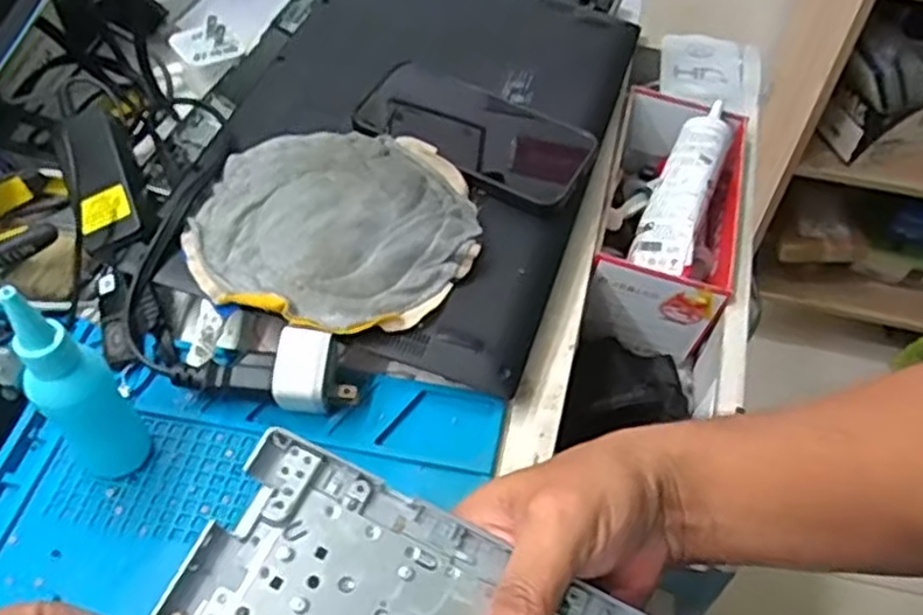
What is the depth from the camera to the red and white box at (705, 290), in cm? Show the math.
Opposite edges: (700, 109), (646, 353)
Real size across the view ≈ 18.3 cm
Size in pixels = √((700 - 646)² + (353 - 109)²) = 250 px
Focal length ≈ 790 px
Depth = focal length × real size / size in pixels = 790 × 18.3 / 250 = 57.8 cm
